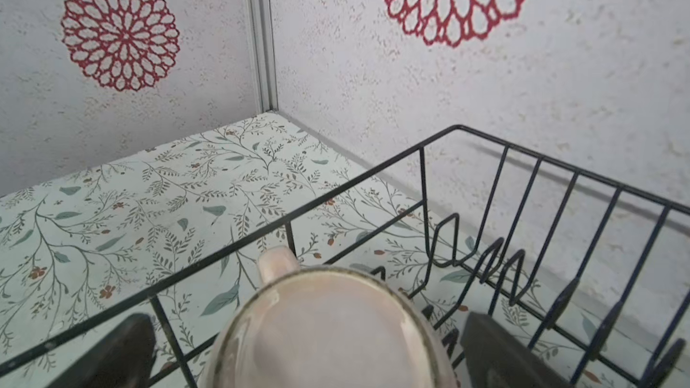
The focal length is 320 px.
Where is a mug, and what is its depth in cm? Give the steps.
Location: (328, 366)
Edge pixels: (213, 346), (442, 346)
Apparent span = 442 - 213 = 229 px
True span ≈ 7.9 cm
Distance from the camera = focal length · true span / apparent span = 320 · 7.9 / 229 = 11.0 cm
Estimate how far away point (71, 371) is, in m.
0.070
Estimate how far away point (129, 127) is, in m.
0.588
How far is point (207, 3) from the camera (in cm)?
59.2
